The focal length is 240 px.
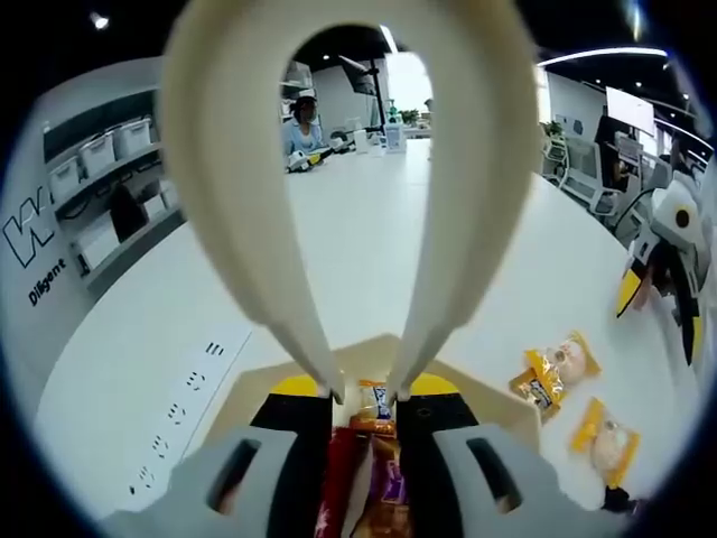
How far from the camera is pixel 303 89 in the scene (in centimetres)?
310.6

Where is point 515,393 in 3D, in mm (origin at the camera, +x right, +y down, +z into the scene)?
(106, 88, 123)

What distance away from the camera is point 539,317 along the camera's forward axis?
0.573ft

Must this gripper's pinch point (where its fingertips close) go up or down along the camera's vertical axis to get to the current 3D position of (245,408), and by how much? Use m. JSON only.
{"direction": "down", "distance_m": 0.043}

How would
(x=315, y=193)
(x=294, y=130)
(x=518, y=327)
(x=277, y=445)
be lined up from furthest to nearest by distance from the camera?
(x=294, y=130)
(x=315, y=193)
(x=518, y=327)
(x=277, y=445)

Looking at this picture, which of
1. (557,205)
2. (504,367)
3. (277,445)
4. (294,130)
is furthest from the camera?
(294,130)

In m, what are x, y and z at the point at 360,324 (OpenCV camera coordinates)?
(-0.003, 0.050, 0.208)

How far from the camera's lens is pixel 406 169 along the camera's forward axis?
669mm

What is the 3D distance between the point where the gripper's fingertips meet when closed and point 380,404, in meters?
0.04

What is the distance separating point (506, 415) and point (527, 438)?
22 millimetres

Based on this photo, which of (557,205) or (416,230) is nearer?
(416,230)

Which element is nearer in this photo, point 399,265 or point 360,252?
point 399,265

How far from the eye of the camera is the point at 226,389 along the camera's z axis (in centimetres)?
15.6

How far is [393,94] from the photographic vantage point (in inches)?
128.85

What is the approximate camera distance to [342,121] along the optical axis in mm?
3596

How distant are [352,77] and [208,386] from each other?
1914 mm

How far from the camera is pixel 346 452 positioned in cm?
10.2

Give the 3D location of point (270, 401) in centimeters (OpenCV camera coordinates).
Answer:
(-3.6, 5.2, 7.7)

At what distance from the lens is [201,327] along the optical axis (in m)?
0.22

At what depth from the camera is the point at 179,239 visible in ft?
1.66

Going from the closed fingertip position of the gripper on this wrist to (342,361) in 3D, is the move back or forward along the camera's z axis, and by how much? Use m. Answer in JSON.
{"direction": "forward", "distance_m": 0.031}

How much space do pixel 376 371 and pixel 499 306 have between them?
132 mm

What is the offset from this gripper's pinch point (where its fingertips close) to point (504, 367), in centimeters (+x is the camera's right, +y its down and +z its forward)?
(11.1, 2.5, 2.2)

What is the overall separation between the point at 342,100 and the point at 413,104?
1258 mm

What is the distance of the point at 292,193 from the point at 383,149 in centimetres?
64.4

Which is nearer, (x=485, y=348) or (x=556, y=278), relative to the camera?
(x=485, y=348)

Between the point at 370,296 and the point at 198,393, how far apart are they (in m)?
0.20
